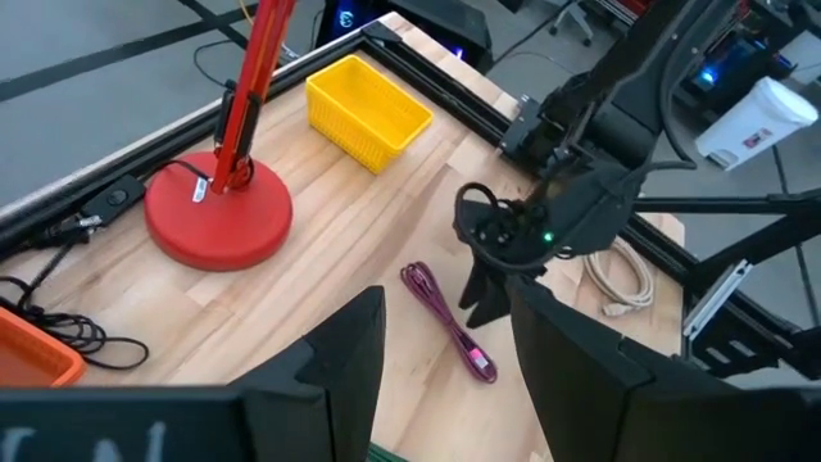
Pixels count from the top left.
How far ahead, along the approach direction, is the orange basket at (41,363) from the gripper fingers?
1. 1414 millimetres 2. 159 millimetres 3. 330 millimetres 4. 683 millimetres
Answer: 2. 159 millimetres
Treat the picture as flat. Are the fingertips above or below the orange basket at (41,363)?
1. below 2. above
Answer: 2. above
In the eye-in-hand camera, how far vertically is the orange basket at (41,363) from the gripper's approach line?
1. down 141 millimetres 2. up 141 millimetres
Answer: 1. down 141 millimetres
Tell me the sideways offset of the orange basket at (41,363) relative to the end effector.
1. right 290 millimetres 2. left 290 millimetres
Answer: 2. left 290 millimetres
